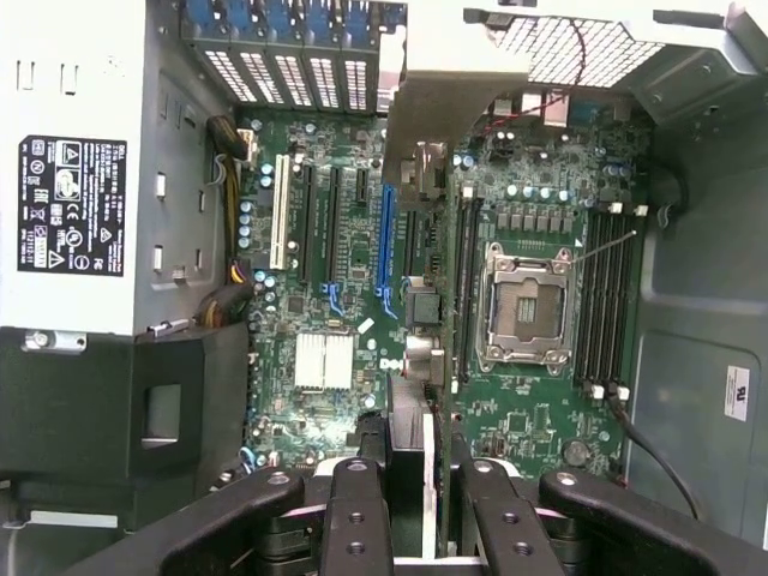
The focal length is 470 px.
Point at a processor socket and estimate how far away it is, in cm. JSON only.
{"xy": [523, 318], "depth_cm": 37.5}
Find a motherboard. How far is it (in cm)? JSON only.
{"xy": [353, 264], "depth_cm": 37.2}
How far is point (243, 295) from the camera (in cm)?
31.4
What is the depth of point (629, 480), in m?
0.377
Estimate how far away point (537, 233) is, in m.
0.374
